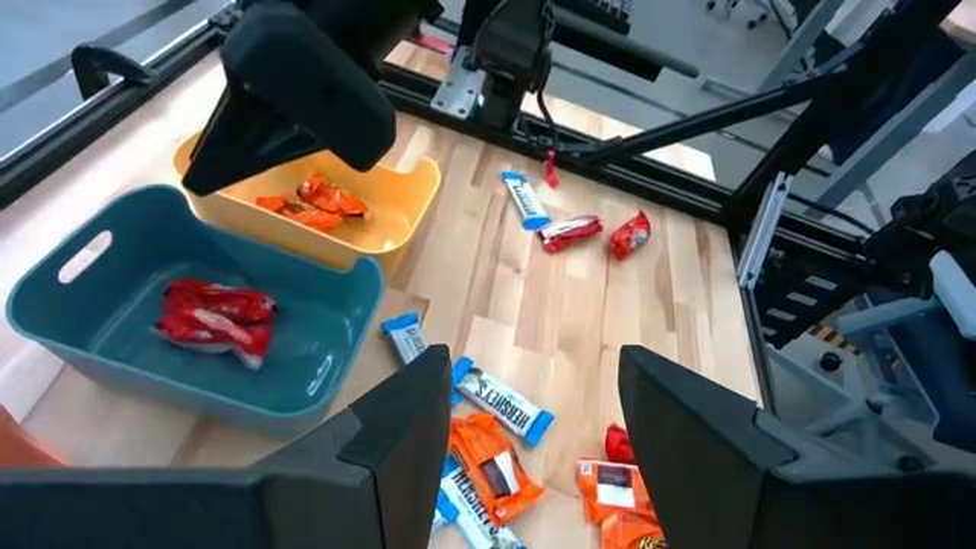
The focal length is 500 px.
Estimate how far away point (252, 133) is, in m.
0.23
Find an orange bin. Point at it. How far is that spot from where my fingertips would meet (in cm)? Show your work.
Where the fingertips would meet: at (538, 365), depth ≈ 11.0 cm
Orange bin: at (398, 192), depth ≈ 50.9 cm
Forward = object depth − fingertip depth = 50.9 − 11.0 = 39.9 cm
Right of the fingertips ≈ -10.6 cm
Down from the fingertips ≈ -10.8 cm
Total distance = √(forward² + right² + down²) = √(39.9² + (-10.6)² + (-10.8)²) = 42.7 cm
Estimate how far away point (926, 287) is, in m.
1.08
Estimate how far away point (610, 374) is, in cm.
48.2
